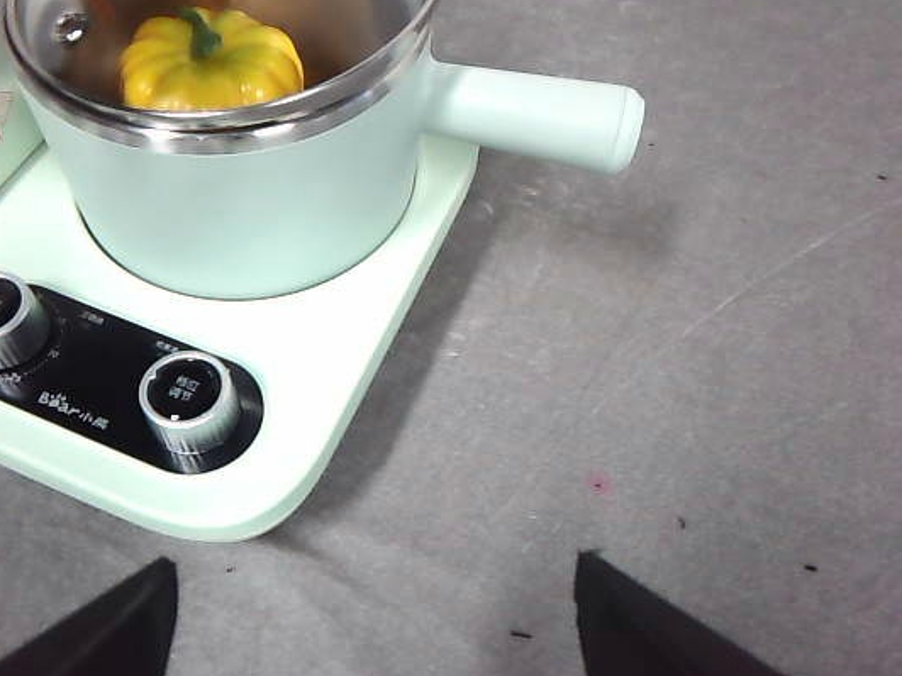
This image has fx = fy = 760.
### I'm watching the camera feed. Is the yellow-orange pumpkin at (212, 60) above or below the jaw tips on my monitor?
above

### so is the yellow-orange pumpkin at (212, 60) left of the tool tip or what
yes

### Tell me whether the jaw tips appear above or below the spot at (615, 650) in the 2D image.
above

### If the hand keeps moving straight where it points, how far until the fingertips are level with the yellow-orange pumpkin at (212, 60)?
9.4 inches

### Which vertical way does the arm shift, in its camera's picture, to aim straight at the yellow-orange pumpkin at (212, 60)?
up

